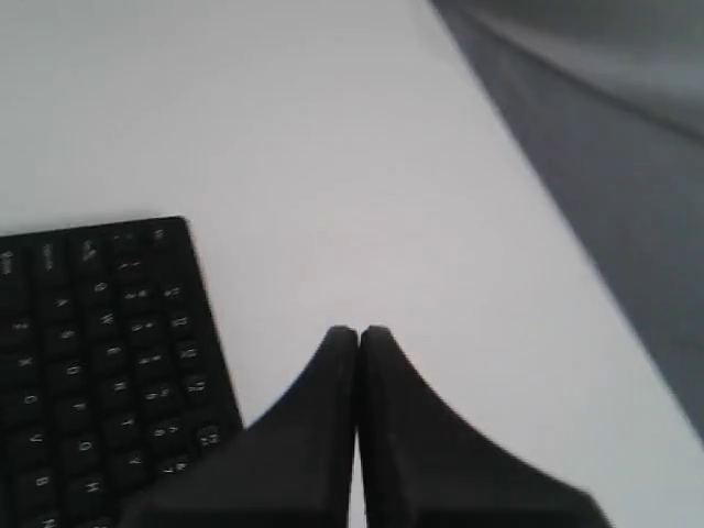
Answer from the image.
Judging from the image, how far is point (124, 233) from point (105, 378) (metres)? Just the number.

0.087

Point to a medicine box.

not in view

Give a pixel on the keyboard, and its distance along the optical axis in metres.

(98, 353), 0.282 meters

